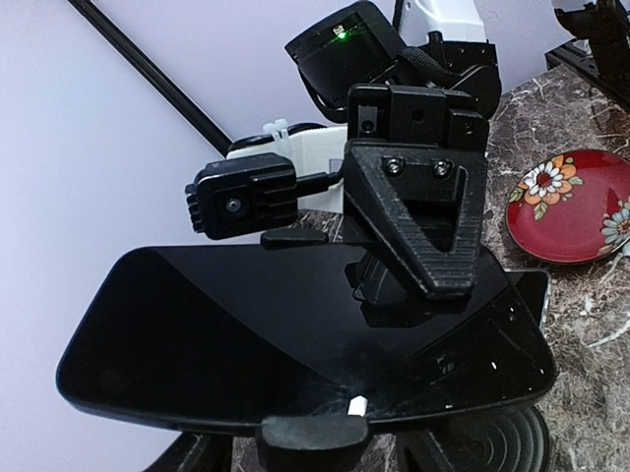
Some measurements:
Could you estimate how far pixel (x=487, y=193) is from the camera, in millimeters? Around 386 millimeters.
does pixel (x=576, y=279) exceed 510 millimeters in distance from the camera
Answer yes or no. No
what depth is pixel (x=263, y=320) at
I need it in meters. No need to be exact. 0.09 meters from the camera.
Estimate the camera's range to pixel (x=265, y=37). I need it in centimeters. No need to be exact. The depth is 61 centimeters.
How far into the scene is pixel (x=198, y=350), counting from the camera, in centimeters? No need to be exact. Depth: 8 centimeters.
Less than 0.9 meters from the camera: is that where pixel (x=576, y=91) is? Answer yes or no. Yes
